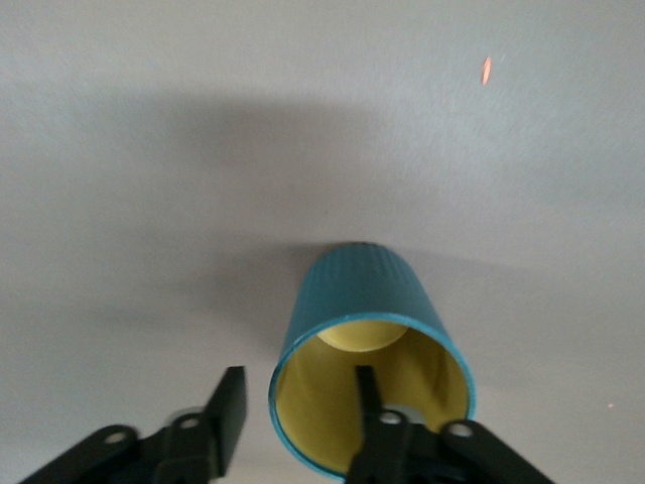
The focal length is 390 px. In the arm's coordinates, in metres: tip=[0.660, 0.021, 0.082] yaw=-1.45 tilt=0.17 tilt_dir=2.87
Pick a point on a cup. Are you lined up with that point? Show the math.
Cup: pixel (363, 292)
Going straight down, the gripper lands at: (313, 311)
Offset right in the picture: about 0.026 m
Offset up in the picture: about 0.039 m
Picture right, in the arm's axes = (cos(yaw), sin(yaw)) = (cos(-1.45), sin(-1.45)) = (0.121, -0.993)
Picture up, in the arm's axes = (-sin(yaw), cos(yaw)) = (0.993, 0.121)
Move = offset right * picture right + offset up * picture up = 0.026 * (0.121, -0.993) + 0.039 * (0.993, 0.121) = (0.042, -0.021) m
Target = tip + move = (0.660, 0.021) + (0.042, -0.021) = (0.702, 0.000) m
Distance to move = sqrt(0.042^2 + (-0.021)^2) = 0.047 m
Lined up (within 0.02 m)? 0.047 >= 0.02, so no
